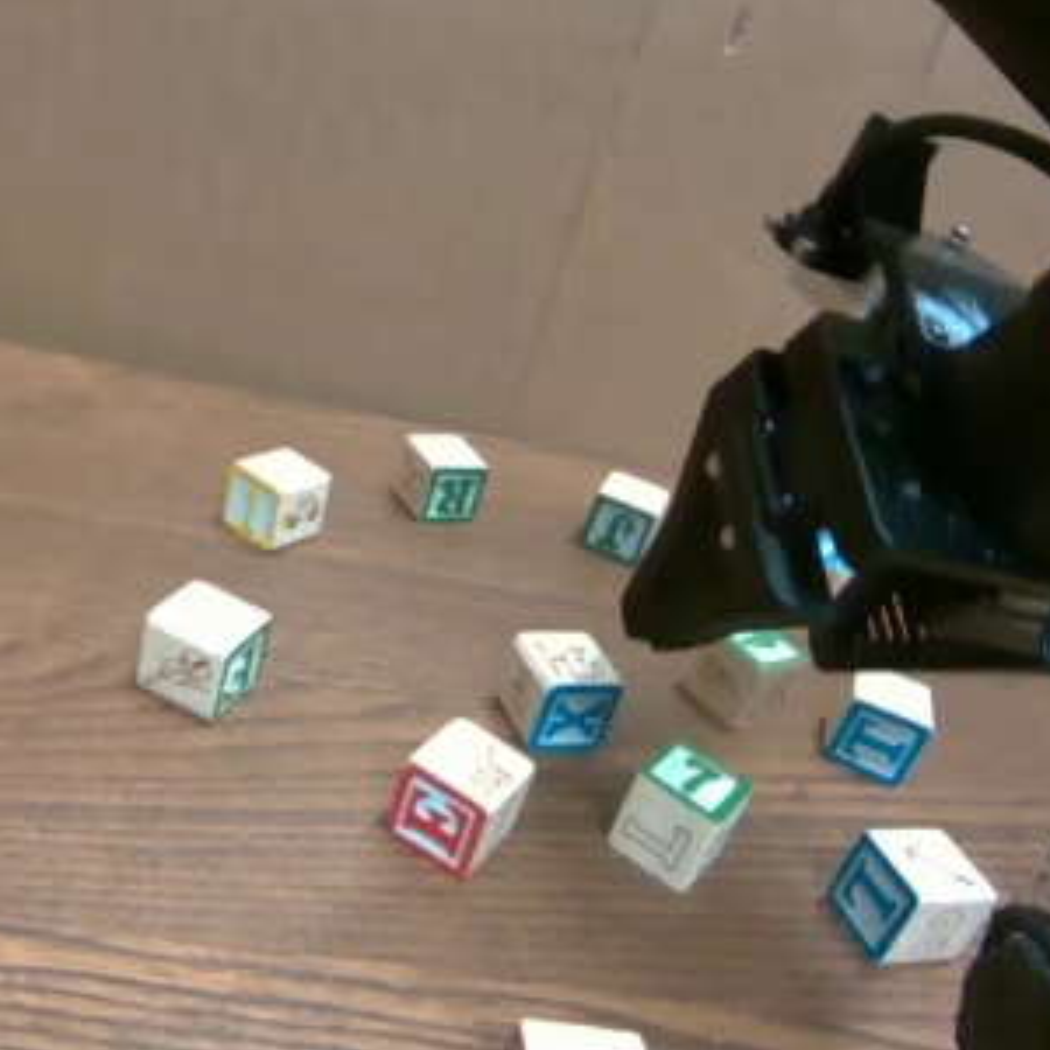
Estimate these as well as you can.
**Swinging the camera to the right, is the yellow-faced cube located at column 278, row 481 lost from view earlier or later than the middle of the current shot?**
Earlier

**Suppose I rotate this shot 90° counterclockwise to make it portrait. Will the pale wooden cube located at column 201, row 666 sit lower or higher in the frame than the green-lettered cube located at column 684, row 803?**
Lower

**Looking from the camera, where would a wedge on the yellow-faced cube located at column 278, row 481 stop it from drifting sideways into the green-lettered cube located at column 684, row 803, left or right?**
Right

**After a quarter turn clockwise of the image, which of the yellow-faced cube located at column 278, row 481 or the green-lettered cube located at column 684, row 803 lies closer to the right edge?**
The yellow-faced cube

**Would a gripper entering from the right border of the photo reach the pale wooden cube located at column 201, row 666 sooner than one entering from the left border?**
No

